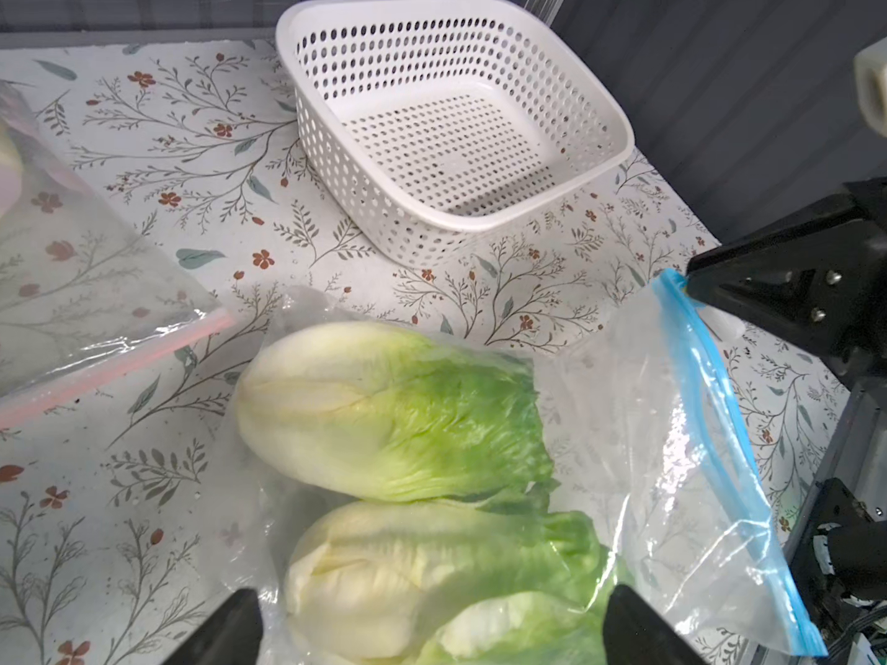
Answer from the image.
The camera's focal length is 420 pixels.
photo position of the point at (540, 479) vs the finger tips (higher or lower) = higher
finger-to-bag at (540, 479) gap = 144 mm
